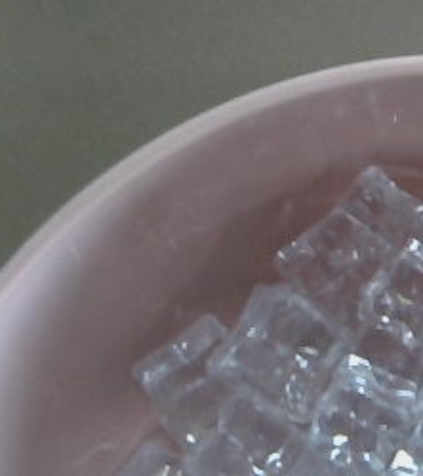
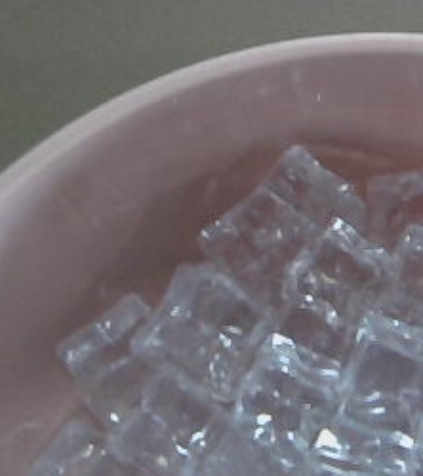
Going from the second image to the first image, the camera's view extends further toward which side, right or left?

Left

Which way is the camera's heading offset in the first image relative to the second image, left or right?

Left

